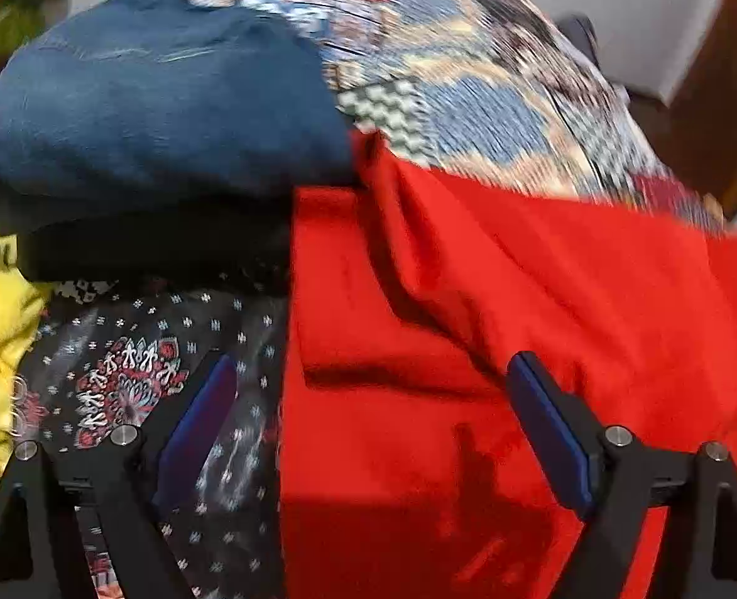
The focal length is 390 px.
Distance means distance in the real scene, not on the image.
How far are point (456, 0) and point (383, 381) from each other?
0.626 meters

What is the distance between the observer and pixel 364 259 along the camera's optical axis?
202 mm

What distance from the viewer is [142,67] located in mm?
174

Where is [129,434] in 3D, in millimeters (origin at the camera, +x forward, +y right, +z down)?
(69, -52, 31)

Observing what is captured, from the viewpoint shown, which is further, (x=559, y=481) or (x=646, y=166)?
(x=646, y=166)

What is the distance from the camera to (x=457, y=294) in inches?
7.00

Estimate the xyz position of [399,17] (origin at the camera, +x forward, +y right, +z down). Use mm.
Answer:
(479, 49, -433)

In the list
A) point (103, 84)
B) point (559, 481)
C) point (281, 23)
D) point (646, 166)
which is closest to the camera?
point (559, 481)

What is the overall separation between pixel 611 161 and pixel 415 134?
0.241m

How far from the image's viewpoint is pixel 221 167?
17.0cm

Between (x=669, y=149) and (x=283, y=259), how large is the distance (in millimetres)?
2000

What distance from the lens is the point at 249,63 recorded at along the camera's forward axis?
189 mm

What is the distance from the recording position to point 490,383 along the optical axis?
0.576 ft

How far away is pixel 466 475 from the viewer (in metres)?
0.155

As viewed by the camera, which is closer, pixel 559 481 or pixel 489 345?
pixel 559 481

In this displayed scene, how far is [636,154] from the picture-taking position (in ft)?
1.273

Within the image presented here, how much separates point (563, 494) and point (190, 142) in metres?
0.198

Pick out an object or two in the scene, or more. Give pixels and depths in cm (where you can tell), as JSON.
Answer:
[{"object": "patchwork bedspread", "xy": [465, 56]}, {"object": "large red garment", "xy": [528, 326]}, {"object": "dark patterned cloth", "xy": [144, 389], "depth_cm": 19.3}]
